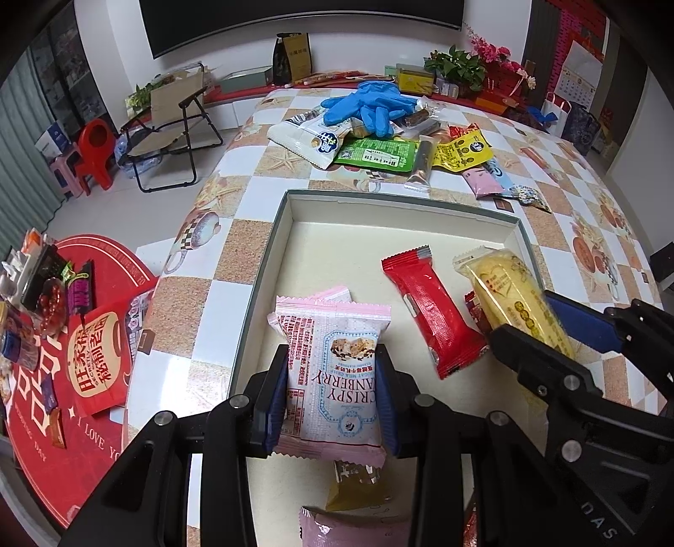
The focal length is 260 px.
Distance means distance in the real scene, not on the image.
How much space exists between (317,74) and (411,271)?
1498mm

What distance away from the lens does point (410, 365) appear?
0.158m

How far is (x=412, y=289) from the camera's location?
0.546 feet

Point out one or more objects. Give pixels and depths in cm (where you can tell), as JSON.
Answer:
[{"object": "red packet", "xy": [429, 306], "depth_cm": 15.8}, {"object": "pink-and-white cranberry snack packet", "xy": [332, 358], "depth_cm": 10.6}, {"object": "long yellow cake packet", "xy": [510, 294], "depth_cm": 10.2}, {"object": "folding chair", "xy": [168, 122], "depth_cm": 104.5}, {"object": "low red round table", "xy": [105, 263]}, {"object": "red stool", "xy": [95, 152]}]

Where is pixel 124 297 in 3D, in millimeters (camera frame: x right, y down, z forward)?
(-318, 16, 306)

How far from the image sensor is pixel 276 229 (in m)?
0.182

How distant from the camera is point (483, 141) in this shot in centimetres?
24.1

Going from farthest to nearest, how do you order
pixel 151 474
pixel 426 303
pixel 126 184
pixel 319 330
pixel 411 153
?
1. pixel 126 184
2. pixel 411 153
3. pixel 426 303
4. pixel 319 330
5. pixel 151 474

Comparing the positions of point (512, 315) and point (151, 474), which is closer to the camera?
point (151, 474)

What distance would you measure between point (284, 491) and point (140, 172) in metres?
1.857

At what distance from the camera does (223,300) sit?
0.183 meters

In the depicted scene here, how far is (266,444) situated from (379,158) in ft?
0.926

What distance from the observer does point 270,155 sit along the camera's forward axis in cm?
27.4

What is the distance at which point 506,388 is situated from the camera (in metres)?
0.144

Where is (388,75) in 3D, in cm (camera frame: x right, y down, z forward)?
(31.0, -115.0, 103.5)

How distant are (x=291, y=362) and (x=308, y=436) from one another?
1.23 inches

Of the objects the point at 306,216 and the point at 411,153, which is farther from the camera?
the point at 411,153

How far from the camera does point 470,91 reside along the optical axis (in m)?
0.893
